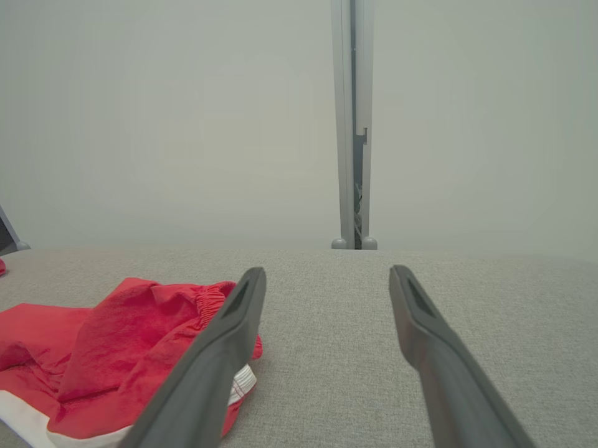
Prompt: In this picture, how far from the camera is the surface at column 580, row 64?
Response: 20.6in

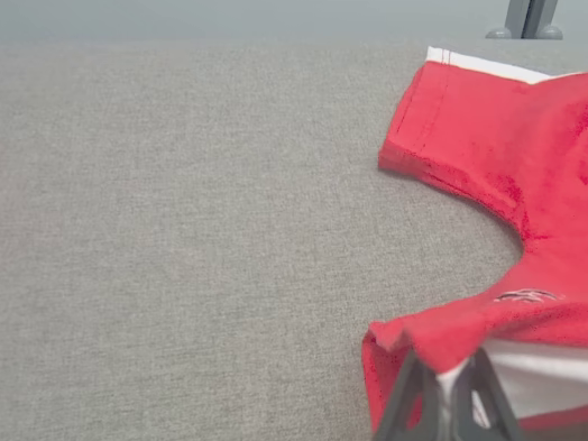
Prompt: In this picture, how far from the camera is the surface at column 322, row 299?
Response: 9.9in

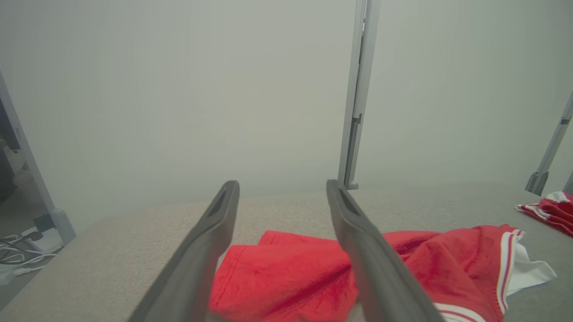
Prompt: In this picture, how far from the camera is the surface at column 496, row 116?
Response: 33.4in

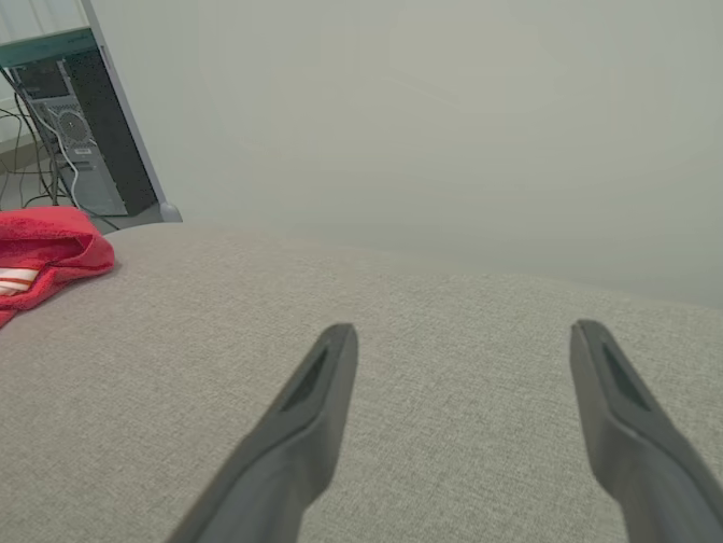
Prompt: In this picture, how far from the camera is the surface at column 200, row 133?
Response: 35.2in

